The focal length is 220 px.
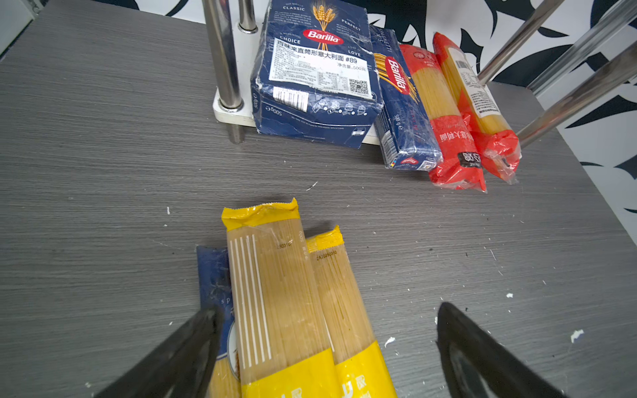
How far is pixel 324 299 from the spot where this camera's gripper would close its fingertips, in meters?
0.167

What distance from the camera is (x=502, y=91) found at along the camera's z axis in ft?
2.010

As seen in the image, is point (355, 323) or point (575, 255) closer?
point (355, 323)

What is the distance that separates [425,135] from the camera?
290 millimetres

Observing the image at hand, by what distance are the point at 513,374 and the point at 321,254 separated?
0.725 ft

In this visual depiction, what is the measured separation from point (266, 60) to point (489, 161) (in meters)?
0.328

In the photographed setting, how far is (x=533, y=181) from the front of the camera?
47.1 centimetres

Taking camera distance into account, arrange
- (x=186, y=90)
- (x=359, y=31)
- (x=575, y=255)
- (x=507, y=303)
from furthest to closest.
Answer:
1. (x=575, y=255)
2. (x=186, y=90)
3. (x=507, y=303)
4. (x=359, y=31)

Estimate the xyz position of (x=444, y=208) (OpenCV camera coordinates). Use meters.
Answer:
(0.198, 0.030, 0.380)

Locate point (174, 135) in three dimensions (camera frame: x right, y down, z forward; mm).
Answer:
(-221, -73, 321)

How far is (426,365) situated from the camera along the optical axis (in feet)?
0.878

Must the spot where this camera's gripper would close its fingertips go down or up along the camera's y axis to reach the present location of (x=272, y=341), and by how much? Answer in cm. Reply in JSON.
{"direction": "down", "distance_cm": 7.9}

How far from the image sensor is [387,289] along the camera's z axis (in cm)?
29.7

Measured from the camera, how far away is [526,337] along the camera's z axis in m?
0.314

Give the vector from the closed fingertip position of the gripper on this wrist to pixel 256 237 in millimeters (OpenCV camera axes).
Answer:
(-76, -3, 148)

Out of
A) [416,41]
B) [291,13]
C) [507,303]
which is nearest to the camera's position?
[291,13]

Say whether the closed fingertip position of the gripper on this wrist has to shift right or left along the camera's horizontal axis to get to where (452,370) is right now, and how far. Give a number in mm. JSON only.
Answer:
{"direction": "right", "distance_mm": 45}

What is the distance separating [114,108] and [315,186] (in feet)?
1.001

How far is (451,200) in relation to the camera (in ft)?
1.288

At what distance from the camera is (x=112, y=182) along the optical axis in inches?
10.80

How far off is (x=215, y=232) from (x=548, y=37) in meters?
0.878

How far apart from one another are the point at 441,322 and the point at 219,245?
256 millimetres

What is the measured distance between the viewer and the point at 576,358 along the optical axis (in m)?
0.317

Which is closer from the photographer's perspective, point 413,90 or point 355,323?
point 355,323

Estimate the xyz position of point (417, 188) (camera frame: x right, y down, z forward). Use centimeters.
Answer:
(15.6, -0.2, 38.6)

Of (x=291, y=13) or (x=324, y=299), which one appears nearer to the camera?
(x=324, y=299)

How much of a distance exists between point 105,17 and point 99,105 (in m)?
0.196
